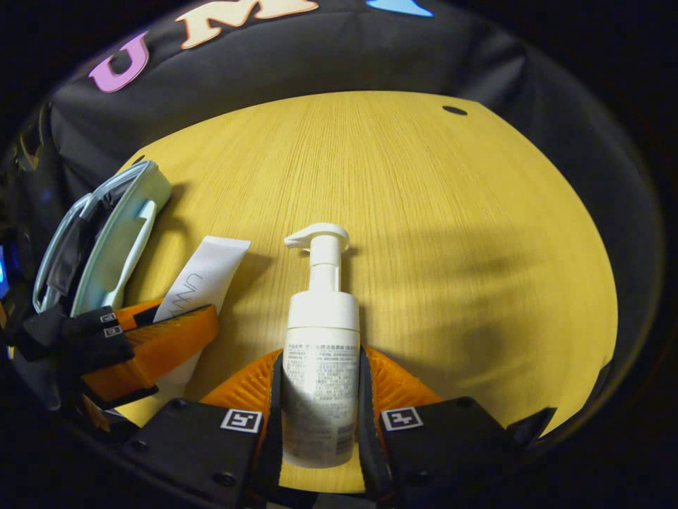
### From the camera, how far is the pump bottle seen at (x=321, y=339)? Reply in plain English.
From the lens, the pump bottle seen at (x=321, y=339) is about 116 millimetres away.

### Estimate the camera's range to the spot at pixel (x=241, y=227). Reply in plain English.
From where the picture was taken, the spot at pixel (x=241, y=227) is about 234 millimetres away.

### Can you tell how far the spot at pixel (x=462, y=360) is from the camera? Reply in plain English.
The spot at pixel (x=462, y=360) has a depth from the camera of 141 millimetres.

### Less than 430 millimetres from the camera: is that where the spot at pixel (x=136, y=279) is? Reply YES or NO.
YES.

### Any idea how far the pump bottle seen at (x=321, y=339) is from the spot at pixel (x=507, y=312)? Reply in plain English.
Taking depth into account, the pump bottle seen at (x=321, y=339) and the spot at pixel (x=507, y=312) are 166 millimetres apart.

